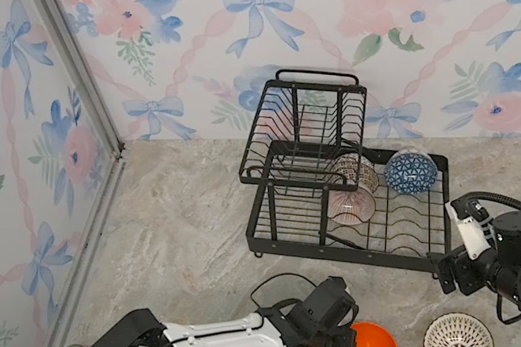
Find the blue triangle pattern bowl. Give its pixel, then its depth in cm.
(408, 172), 113.3 cm
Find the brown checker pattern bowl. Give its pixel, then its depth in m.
(368, 176), 1.112 m
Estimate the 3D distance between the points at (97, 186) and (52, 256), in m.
0.251
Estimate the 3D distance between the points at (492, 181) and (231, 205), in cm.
60.7
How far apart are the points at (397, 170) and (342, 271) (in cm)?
28.0
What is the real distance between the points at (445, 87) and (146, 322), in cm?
88.8
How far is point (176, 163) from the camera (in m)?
1.193
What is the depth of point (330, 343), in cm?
76.8
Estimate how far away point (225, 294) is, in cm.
97.9
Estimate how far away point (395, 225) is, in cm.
106.6
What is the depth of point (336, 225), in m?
1.066
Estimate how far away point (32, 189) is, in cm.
90.9
